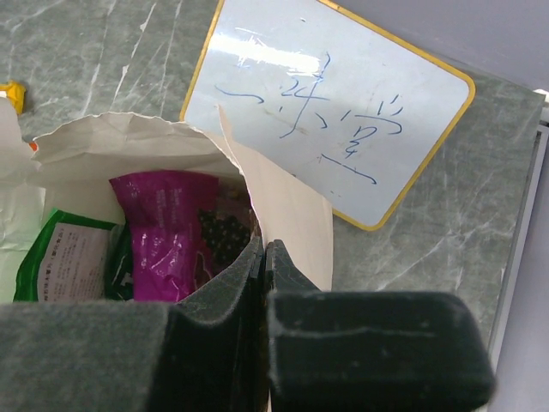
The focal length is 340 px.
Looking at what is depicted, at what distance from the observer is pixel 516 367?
17.53 inches

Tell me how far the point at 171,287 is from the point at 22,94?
402 mm

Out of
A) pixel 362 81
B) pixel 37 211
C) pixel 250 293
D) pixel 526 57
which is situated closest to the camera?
pixel 250 293

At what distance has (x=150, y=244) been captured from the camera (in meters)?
0.29

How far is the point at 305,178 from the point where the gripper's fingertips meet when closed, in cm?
29.2

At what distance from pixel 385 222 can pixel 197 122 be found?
0.29 meters

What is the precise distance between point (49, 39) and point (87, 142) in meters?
0.40

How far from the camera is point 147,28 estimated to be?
0.50 metres

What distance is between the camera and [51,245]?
0.24m

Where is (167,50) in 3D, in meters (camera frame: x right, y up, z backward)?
(-0.168, 0.227, -0.496)

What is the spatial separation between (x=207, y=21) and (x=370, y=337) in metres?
0.56

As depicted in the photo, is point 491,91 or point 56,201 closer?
point 56,201

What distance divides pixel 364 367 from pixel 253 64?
410mm

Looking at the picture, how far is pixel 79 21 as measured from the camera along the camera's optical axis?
0.50 metres

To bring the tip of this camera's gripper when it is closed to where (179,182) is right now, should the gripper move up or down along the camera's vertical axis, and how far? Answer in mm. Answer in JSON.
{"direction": "up", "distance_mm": 35}

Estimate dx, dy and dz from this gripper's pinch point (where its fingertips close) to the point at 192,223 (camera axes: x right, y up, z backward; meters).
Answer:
(-0.077, -0.001, -0.156)

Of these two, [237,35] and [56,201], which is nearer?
[56,201]

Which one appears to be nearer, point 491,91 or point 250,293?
point 250,293

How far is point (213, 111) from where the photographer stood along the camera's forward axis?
1.403ft

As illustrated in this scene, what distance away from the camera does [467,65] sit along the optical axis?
1.643 feet

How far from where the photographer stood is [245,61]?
1.304 feet

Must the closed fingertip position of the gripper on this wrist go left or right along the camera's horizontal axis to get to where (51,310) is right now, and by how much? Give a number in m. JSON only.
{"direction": "left", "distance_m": 0.020}

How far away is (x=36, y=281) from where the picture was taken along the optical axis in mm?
230

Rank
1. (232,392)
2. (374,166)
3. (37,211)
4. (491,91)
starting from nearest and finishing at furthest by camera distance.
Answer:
(232,392)
(37,211)
(374,166)
(491,91)

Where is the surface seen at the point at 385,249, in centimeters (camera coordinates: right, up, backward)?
(14.3, -6.3, -46.1)

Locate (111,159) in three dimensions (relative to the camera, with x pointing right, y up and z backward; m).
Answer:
(-0.127, 0.033, -0.250)

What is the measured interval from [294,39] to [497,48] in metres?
0.30
